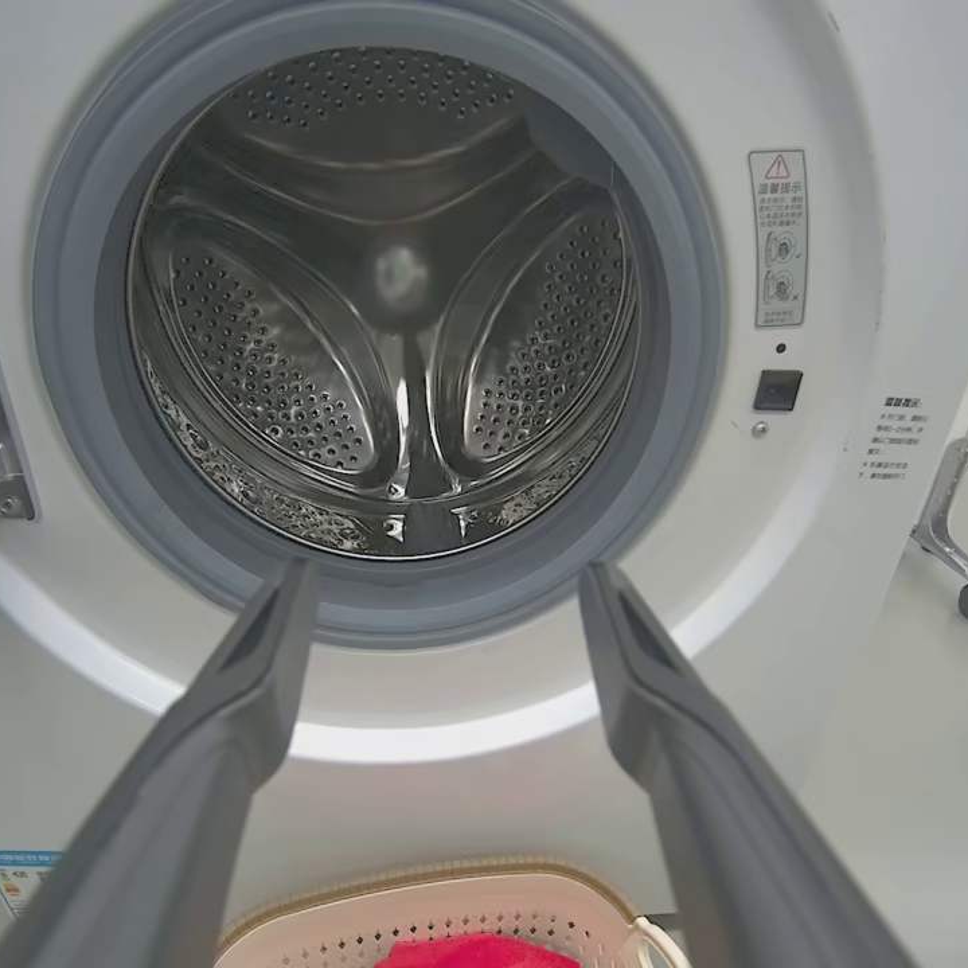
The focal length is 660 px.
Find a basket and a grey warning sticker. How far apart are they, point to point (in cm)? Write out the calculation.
Basket: pixel (541, 902), depth ≈ 39.6 cm
Grey warning sticker: pixel (779, 166), depth ≈ 26.1 cm
Difference in the image plane ≈ 38.8 cm
Depth difference = 39.6 - 26.1 = 13.5 cm
Total distance = √(difference in the image plane² + depth difference²) = √(38.8² + 13.5²) = 41.1 cm
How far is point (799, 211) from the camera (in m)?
0.270
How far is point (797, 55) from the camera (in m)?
0.231
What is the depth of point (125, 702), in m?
0.334
